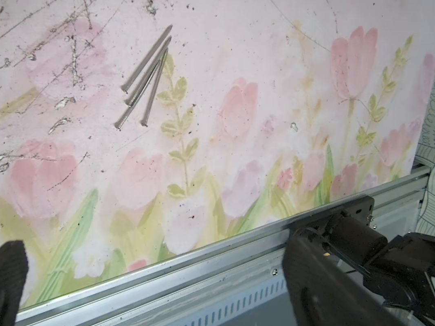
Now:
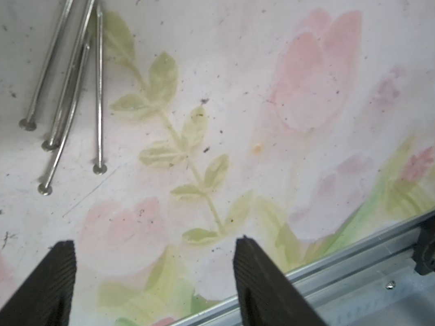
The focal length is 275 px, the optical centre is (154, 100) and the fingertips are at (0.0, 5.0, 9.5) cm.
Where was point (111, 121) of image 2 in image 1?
[155, 102]
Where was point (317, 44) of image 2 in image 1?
[241, 93]
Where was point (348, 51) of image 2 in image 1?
[252, 100]
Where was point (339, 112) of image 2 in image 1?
[248, 131]
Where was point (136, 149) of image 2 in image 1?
[160, 121]
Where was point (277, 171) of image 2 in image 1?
[219, 157]
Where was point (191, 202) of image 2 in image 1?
[177, 164]
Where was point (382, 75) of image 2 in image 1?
[266, 117]
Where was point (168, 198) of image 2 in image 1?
[166, 157]
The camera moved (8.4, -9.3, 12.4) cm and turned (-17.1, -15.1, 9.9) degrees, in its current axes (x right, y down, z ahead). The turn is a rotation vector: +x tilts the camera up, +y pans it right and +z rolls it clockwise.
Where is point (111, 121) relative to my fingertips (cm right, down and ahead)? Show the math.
Same point in image 1: (155, 102)
Lens distortion: small
With the camera's turn undone = (155, 102) rotated by (17.1, 15.1, -9.9) degrees = (224, 9)
Disparity in x = 224 - 111 = 113 px
Pixels from centre = 224 - 154 = 70 px
Depth = (focal length * move right - pixels from centre * move ahead) / disparity = (275 * 8.4 - 70 * 12.4) / 113 = (2310 - 868) / 113 = 1442 / 113 = 12.8 cm
Right of the camera = (x - centre x) * depth / focal length = (111 - 154) * 12.8 / 275 = -2.0 cm
Down from the camera = (y - centre y) * depth / focal length = (121 - 100) * 12.8 / 275 = 1.0 cm
From the fingertips = (right, down, depth) - fingertips = (-2.0, 1.0, 12.8) - (0.0, 5.0, 9.5) = (-2.0, -4.0, 3.3) cm
Would the fingertips close on that exact spot? no
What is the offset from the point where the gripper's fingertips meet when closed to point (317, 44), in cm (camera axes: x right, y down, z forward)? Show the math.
Same point in image 1: (241, 93)
Lens distortion: small
With the camera's turn undone = (241, 93) rotated by (17.1, 15.1, -9.9) degrees = (329, -25)
Disparity in y = -25 - 44 = -69 px
Pixels from centre = -25 - 100 = -125 px
Depth = (focal length * move down - pixels from centre * move ahead) / disparity = (275 * (-9.3) - (-125) * 12.4) / (-69) = (-2557.5 - (-1550)) / (-69) = -1007.5 / (-69) = 14.6 cm
Right of the camera: about 8.7 cm
Down from the camera: about -2.8 cm
From the fingertips = (right, down, depth) - fingertips = (8.7, -2.8, 14.6) - (0.0, 5.0, 9.5) = (8.7, -7.8, 5.1) cm
Would the fingertips close on that exact spot? no
